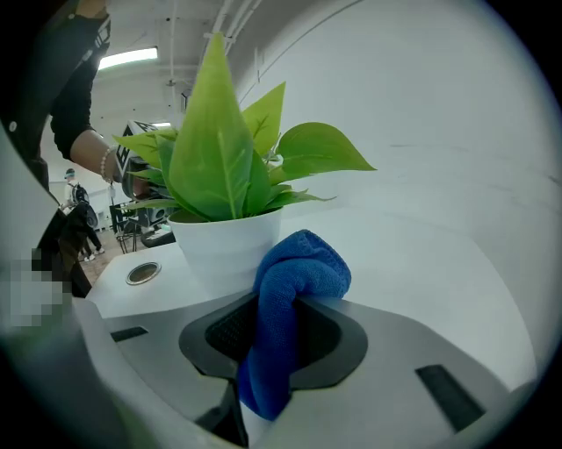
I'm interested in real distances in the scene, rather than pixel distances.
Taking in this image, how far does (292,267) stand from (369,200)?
2.071 feet

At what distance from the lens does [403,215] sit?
424 millimetres

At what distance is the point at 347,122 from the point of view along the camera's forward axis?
53.8 cm

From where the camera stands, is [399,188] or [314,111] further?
[314,111]

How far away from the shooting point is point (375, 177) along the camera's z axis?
502 mm

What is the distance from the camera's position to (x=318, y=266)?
0.287 ft

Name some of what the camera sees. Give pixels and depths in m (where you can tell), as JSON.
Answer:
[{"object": "white pot", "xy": [230, 246]}, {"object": "blue cloth", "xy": [294, 281], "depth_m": 0.081}]

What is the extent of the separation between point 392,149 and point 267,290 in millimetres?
668

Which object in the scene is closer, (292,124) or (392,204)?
(392,204)

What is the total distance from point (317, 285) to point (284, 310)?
0.027 m

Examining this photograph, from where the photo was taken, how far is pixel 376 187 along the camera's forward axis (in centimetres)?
50.7

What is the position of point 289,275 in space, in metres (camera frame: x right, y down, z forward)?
(0.006, 0.035, 0.082)

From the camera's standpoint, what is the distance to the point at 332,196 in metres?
0.729

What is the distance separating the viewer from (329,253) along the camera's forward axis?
94 mm

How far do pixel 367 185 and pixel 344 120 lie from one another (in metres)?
0.363

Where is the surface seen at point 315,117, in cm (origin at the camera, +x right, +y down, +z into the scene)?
(22.0, -65.1, 68.5)

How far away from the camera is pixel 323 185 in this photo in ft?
2.514
